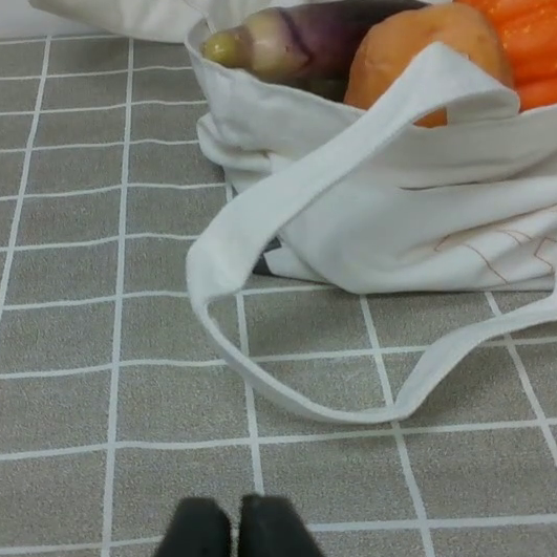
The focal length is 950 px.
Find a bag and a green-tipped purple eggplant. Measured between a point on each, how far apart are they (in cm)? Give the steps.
Bag: pixel (499, 201), depth ≈ 33.8 cm
Green-tipped purple eggplant: pixel (290, 44), depth ≈ 37.6 cm
Difference in the image plane ≈ 9.9 cm
Depth difference = 37.6 - 33.8 = 3.8 cm
Total distance = √(difference in the image plane² + depth difference²) = √(9.9² + 3.8²) = 10.6 cm
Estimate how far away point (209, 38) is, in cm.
37.7
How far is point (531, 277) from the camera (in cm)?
34.6
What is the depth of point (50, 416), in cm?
31.3
